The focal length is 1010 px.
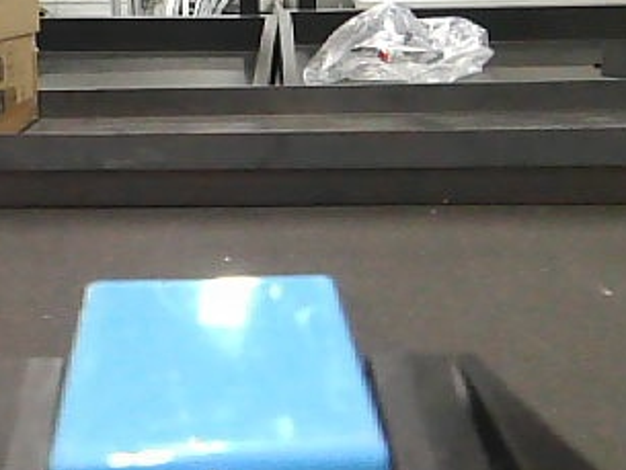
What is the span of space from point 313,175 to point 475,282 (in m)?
0.201

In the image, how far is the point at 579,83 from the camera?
1.175 m

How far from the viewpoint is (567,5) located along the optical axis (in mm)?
1924

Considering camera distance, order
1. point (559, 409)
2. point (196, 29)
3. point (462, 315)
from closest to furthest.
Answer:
point (559, 409) → point (462, 315) → point (196, 29)

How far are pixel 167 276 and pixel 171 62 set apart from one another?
98.0 cm

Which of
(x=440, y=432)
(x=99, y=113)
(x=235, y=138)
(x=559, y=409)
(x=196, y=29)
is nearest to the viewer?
(x=440, y=432)

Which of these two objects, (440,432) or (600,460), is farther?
(600,460)

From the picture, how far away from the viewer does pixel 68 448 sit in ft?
0.286

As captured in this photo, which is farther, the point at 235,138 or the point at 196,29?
the point at 196,29

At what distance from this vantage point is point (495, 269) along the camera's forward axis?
0.842m

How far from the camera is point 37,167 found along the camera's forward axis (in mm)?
935

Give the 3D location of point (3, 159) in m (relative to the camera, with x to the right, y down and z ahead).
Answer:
(-0.290, -0.070, 0.929)

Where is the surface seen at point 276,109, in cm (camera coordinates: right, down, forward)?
(-4.2, -14.5, 117.4)

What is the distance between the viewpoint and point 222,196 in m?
0.955

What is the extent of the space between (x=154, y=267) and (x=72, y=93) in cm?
38.3

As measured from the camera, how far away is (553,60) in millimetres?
1784

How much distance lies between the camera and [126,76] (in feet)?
5.326

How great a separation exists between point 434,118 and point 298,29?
688 mm

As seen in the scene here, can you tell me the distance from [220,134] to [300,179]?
0.285ft

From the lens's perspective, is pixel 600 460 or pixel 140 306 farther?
pixel 600 460

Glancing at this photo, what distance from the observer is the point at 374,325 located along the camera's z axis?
2.483 ft

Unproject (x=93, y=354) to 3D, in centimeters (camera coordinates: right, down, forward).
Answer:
(-2.2, 1.2, 10.0)

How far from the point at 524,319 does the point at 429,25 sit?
1005 millimetres
